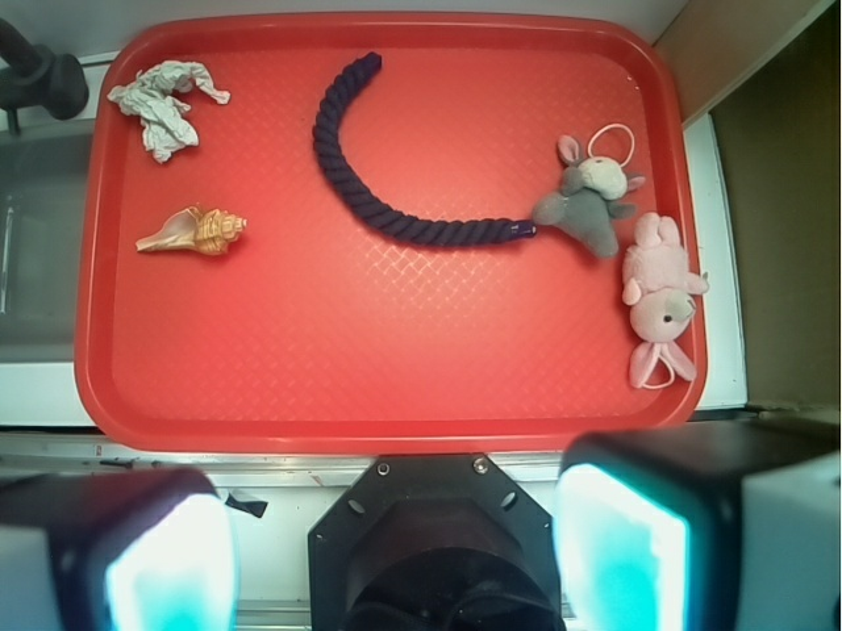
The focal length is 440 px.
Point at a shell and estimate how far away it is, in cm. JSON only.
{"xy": [195, 233], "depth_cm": 27.4}
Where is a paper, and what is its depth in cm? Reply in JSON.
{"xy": [165, 104], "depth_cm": 28.4}
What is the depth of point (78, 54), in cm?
31.2
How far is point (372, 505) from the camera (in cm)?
25.3
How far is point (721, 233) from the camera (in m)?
0.30
